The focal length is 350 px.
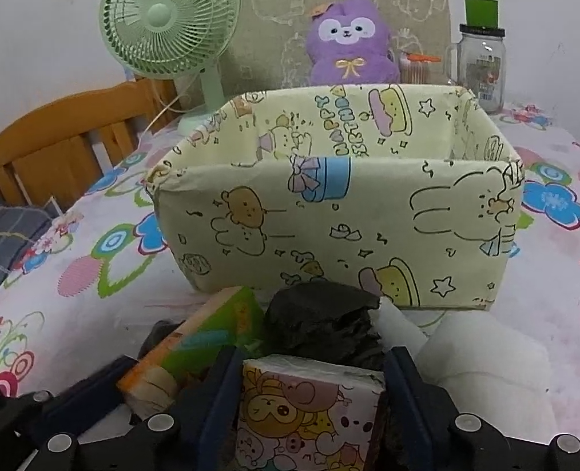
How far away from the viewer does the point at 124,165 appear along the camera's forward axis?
520 mm

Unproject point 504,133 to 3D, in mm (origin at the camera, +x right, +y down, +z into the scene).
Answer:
(283, -144, 396)

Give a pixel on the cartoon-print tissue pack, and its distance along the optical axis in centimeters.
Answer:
(305,446), 10.0 centimeters

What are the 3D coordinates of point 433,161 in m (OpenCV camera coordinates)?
(0.061, -0.033, 0.141)

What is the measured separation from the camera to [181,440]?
68 millimetres

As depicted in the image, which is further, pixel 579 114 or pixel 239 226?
pixel 579 114

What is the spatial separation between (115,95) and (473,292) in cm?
80.1

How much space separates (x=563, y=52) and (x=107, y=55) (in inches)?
37.93

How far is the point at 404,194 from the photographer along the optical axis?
0.492ft

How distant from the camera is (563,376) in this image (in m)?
0.138

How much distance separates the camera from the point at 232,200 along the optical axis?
171 millimetres

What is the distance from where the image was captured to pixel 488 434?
0.207 ft

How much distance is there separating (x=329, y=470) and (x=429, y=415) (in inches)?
1.80

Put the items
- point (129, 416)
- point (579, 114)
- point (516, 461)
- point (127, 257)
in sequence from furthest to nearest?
point (579, 114)
point (127, 257)
point (129, 416)
point (516, 461)

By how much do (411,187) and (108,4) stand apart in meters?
0.521

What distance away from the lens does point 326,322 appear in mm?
139

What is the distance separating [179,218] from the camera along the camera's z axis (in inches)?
7.34

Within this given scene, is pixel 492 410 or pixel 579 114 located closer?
pixel 492 410
